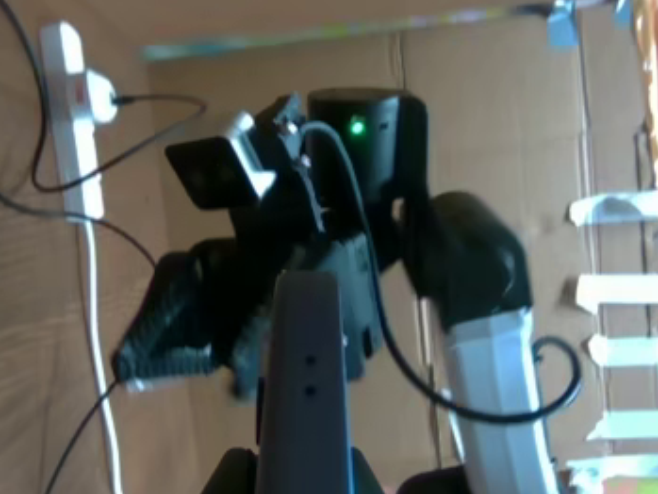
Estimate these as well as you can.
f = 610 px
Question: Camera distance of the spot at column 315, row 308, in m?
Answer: Maybe 0.096 m.

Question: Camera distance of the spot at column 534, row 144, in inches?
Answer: It's 43.9 in away.

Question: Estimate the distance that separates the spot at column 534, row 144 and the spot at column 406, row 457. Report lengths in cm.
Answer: Straight line: 60.9 cm.

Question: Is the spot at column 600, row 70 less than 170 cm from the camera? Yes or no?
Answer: Yes

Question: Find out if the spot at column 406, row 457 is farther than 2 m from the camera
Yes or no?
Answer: No

